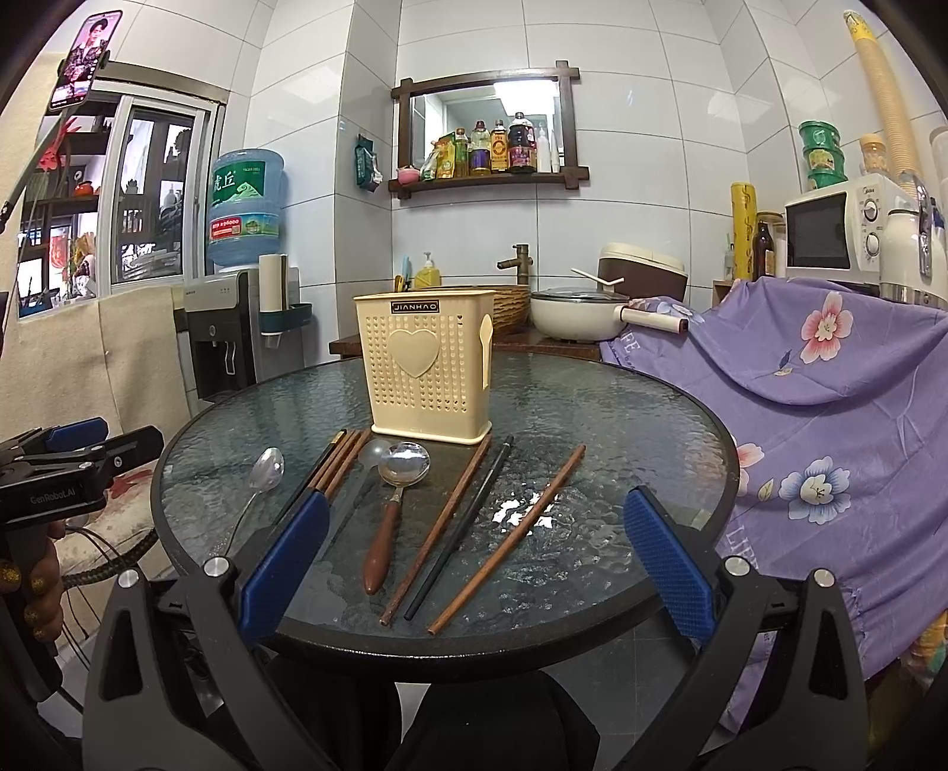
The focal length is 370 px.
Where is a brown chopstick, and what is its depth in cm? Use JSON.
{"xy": [449, 509], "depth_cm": 26.1}
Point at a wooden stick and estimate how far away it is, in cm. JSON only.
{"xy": [554, 486], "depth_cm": 28.7}
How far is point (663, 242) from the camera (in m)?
1.155
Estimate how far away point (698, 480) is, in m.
0.284
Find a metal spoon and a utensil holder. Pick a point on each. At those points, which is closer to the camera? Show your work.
Metal spoon: at (406, 461), depth ≈ 31.0 cm
Utensil holder: at (426, 344), depth ≈ 36.0 cm
Comparison: 31.0 < 36.0
Closer to the camera: metal spoon
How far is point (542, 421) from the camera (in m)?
0.440
